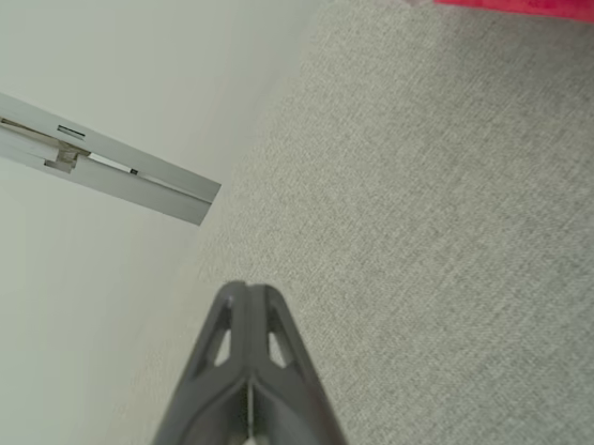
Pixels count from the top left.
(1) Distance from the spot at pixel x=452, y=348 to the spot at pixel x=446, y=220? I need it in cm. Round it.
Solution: 5 cm
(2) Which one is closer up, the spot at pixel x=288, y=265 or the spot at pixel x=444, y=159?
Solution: the spot at pixel x=444, y=159
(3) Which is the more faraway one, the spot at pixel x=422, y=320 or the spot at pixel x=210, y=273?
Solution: the spot at pixel x=210, y=273
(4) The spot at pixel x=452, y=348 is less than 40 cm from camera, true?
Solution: yes
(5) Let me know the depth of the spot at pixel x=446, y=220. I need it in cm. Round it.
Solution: 19 cm
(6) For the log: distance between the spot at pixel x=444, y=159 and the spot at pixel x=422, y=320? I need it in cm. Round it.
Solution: 6 cm
